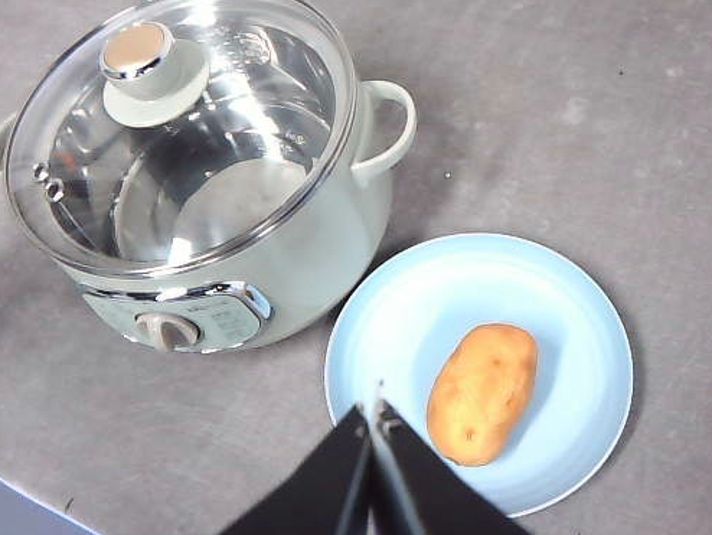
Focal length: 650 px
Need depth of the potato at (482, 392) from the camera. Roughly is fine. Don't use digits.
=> thirty-eight centimetres
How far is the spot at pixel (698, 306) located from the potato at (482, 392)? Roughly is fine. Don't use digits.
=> seventeen centimetres
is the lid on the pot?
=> Yes, the glass lid is on the pot.
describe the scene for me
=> A pale electric pot with a clear lid and a front knob sits on a grey surface at the upper left. To its lower right is a light blue plate holding a single potato. The dark tips of the gripper show at the bottom edge.
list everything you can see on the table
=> An electric cooking pot with a glass lid, a light blue plate and a potato.
